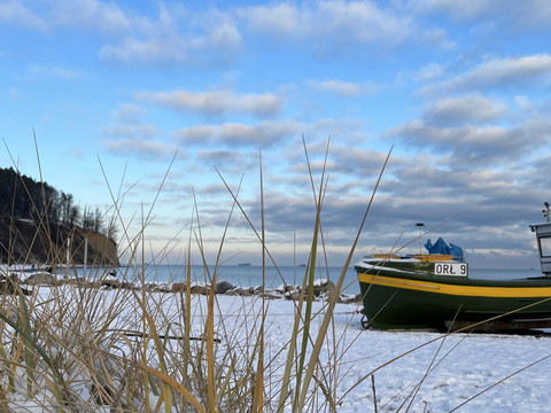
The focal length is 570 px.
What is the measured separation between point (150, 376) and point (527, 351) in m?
8.50

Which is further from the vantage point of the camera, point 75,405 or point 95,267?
point 95,267

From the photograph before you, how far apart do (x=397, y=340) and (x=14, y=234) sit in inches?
321

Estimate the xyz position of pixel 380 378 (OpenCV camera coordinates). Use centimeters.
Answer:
(105, 173, 573)

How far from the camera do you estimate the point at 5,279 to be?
2033 millimetres

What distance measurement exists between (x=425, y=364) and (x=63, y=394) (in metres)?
5.95

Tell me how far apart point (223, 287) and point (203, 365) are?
24401mm

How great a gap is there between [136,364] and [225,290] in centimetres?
2435

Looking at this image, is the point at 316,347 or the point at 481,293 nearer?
the point at 316,347

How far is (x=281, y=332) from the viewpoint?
9606 mm

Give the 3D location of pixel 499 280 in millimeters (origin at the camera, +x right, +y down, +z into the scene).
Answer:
(4402, 1454, 11235)

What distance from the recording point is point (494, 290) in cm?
1113

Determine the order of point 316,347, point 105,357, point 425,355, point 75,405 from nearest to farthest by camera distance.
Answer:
1. point 316,347
2. point 75,405
3. point 105,357
4. point 425,355

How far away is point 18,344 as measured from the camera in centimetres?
137

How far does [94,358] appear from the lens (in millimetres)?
1523

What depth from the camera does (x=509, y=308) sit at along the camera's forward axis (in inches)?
435

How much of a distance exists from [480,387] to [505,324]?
7.04 metres

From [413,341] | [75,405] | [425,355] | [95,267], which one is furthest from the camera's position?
[413,341]

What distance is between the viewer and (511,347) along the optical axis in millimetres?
9173

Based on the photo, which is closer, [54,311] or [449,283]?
[54,311]

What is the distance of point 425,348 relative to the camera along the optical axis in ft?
27.6

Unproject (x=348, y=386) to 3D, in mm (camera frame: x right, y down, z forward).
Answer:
(677, 1672, 5294)

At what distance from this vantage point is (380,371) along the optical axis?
604 cm
